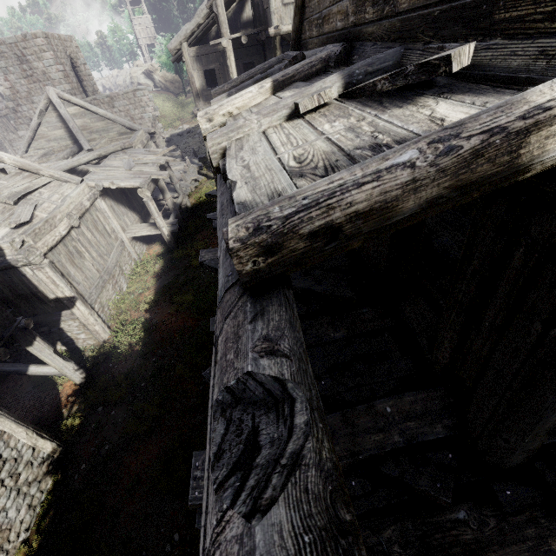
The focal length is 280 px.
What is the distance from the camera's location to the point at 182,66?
3822 cm

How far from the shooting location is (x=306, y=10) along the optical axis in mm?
6227

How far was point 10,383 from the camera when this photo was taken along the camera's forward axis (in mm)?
11391

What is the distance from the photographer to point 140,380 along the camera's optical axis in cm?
855

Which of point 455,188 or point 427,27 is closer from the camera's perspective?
point 455,188

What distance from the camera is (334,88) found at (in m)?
2.78

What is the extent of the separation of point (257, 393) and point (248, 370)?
11cm

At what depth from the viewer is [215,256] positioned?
20.0 ft

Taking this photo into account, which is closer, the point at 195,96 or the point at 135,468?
the point at 135,468

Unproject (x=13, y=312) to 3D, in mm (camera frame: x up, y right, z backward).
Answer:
(-976, -7527, -7910)

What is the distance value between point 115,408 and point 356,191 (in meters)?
9.59

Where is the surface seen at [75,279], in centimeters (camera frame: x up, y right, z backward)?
(-5, -770, -1055)

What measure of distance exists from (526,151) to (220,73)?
1991 cm

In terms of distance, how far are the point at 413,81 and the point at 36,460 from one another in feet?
34.5

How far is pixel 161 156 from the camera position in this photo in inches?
583

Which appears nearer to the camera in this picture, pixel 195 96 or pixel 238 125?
pixel 238 125

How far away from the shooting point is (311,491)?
84 cm

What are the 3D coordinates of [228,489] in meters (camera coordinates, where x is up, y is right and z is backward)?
(-0.71, -0.17, -0.93)

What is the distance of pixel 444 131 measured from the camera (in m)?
1.38

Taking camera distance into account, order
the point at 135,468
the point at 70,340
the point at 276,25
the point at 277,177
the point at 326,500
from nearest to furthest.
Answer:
the point at 326,500
the point at 277,177
the point at 135,468
the point at 70,340
the point at 276,25

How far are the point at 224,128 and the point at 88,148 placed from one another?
60.0 ft

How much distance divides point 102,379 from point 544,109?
37.1 ft

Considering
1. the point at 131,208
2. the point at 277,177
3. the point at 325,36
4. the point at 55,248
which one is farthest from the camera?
the point at 131,208
